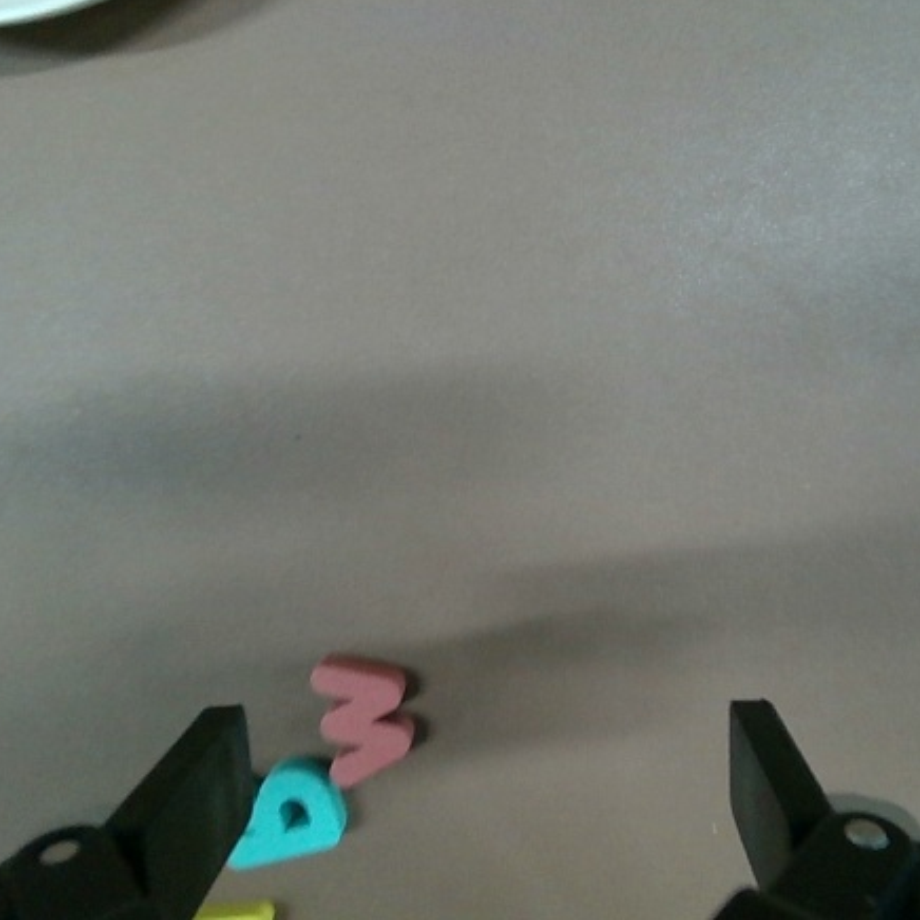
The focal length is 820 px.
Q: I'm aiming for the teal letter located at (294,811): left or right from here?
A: left
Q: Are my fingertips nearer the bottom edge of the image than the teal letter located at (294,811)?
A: no
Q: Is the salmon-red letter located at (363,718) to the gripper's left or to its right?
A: left
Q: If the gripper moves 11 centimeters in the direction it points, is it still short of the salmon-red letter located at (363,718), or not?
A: no
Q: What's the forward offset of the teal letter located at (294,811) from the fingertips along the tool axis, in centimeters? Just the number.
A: 6.1
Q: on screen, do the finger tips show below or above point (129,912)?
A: above
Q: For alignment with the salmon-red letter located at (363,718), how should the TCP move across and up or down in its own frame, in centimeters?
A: left: 3.8, down: 3.0
